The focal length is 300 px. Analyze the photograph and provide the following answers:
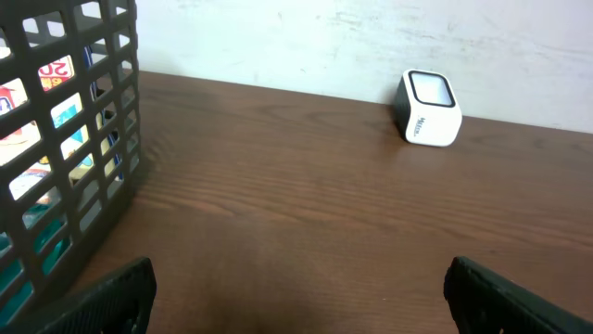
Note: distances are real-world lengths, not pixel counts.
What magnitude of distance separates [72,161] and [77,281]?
0.11 meters

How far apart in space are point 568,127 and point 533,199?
357 millimetres

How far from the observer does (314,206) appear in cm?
34.4

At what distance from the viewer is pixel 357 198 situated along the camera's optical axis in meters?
0.37

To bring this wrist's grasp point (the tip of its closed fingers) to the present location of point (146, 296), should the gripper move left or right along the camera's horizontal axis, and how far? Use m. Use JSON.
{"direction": "left", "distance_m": 0.046}

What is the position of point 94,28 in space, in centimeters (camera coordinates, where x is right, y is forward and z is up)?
(-12.3, 18.0, 8.4)

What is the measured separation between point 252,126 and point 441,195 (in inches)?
11.18

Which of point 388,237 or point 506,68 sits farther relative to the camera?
point 506,68

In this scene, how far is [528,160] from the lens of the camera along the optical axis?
509 mm

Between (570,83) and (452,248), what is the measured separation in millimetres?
514

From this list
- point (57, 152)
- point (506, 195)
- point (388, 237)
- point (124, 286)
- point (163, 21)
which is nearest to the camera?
point (124, 286)

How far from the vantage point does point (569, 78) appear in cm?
57.7

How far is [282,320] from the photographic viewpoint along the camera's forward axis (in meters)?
0.24

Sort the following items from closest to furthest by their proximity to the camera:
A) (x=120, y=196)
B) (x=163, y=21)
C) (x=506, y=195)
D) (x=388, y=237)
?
(x=120, y=196), (x=388, y=237), (x=506, y=195), (x=163, y=21)

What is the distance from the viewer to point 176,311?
230 millimetres

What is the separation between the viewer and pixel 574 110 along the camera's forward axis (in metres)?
0.62

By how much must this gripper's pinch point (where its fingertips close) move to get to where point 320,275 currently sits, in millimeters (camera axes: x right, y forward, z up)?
(20, 180, -64)

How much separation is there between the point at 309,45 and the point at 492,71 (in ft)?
1.16

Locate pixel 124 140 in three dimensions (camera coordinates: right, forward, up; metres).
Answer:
(-0.153, 0.262, 0.024)

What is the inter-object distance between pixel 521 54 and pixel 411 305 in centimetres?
53.5

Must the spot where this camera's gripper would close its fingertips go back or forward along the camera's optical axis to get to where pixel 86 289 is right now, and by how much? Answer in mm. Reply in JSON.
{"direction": "back", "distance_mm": 24}

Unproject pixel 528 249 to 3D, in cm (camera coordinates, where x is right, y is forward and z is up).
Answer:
(26.4, 34.2, -9.3)

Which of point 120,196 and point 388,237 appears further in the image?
point 388,237

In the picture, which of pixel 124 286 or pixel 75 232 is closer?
pixel 124 286

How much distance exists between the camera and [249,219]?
12.40 inches

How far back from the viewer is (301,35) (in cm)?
52.7

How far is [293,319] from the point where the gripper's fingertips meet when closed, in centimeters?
16.9
